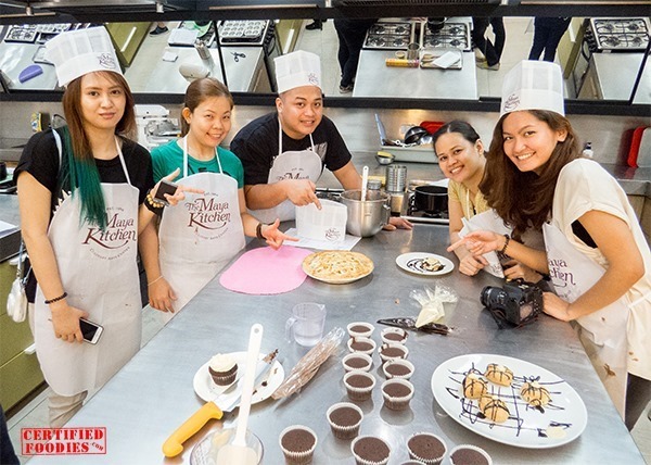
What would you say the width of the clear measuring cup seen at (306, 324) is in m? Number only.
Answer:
0.10
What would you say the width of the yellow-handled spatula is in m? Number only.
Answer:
0.04
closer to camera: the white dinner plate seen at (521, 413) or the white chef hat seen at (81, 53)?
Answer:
white dinner plate
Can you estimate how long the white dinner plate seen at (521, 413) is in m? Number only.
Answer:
0.31
